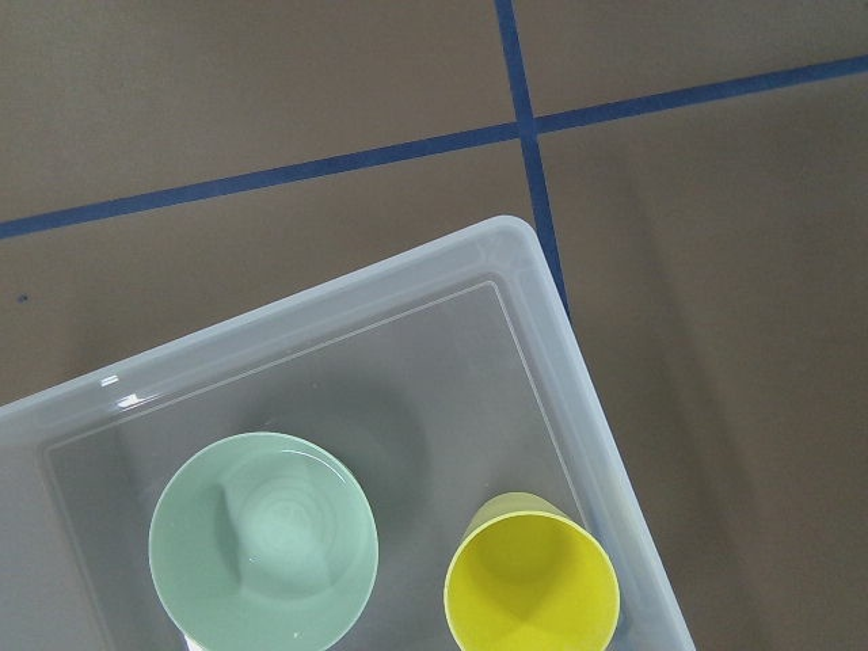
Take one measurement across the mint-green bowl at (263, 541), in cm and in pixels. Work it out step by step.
Real size ≈ 12.0 cm
Edges: (149, 541), (376, 541)
Apparent size = 376 - 149 = 227 px
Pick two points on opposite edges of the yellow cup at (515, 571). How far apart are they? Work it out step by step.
Real size ≈ 7.9 cm
Edges: (448, 571), (613, 571)
Apparent size = 613 - 448 = 165 px
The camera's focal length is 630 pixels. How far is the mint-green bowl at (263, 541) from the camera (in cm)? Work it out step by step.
Distance = focal length * real size / apparent size = 630 * 12.0 / 227 = 33.3 cm
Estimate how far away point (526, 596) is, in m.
0.340
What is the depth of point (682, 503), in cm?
35.9
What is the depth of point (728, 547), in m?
0.356
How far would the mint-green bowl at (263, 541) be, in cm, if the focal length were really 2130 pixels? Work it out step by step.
Distance = focal length * real size / apparent size = 2130 * 12.0 / 227 = 112.6 cm
